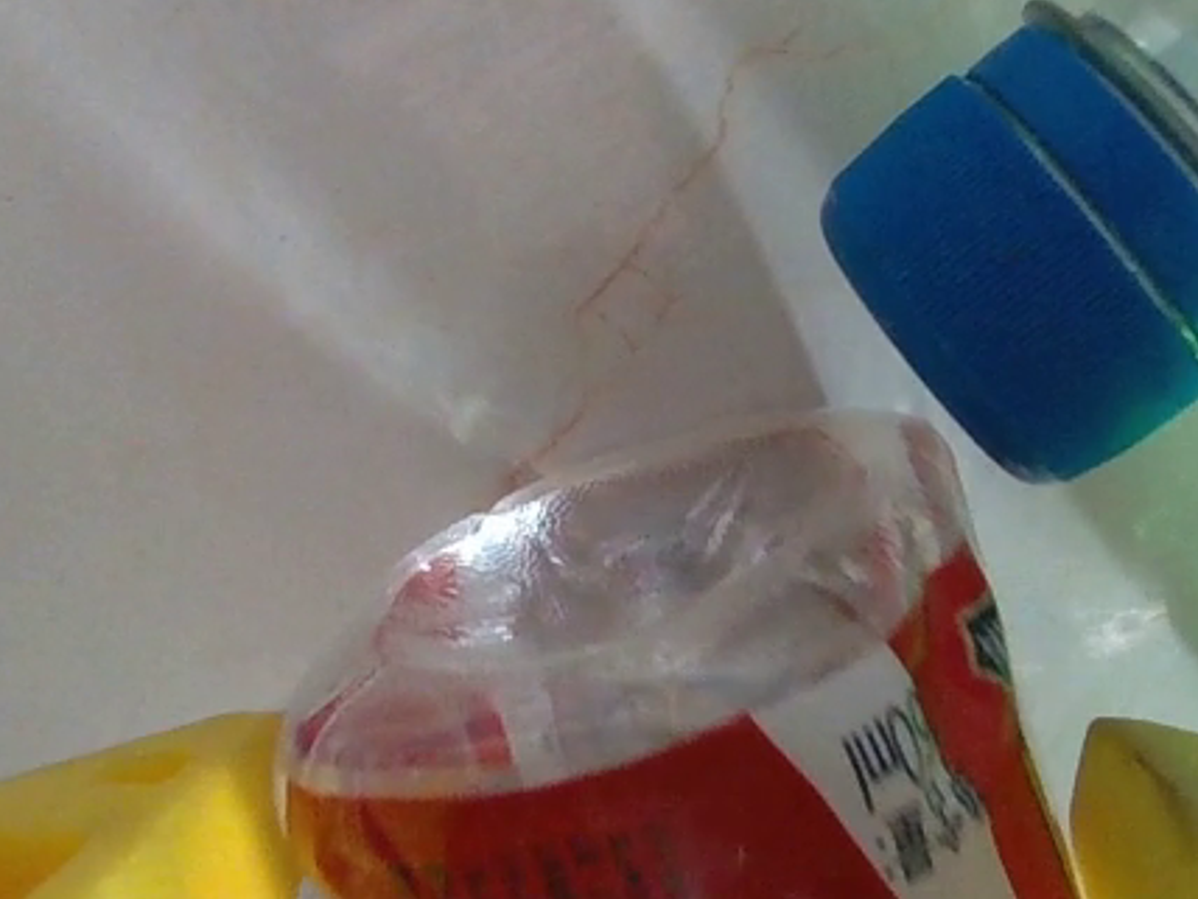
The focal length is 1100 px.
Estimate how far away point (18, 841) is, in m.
0.072
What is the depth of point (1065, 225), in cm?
7.1
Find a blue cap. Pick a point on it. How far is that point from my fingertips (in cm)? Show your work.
Where the fingertips would meet: at (693, 771), depth ≈ 9.4 cm
Blue cap: at (1034, 245), depth ≈ 7.1 cm
Ahead = object depth - fingertip depth = 7.1 - 9.4 = -2.3 cm
Right of the fingertips ≈ 2.2 cm
Down from the fingertips ≈ -4.2 cm
Straight-line distance = √(ahead² + right² + down²) = √((-2.3)² + 2.2² + (-4.2)²) = 5.3 cm
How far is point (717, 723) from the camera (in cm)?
7.0
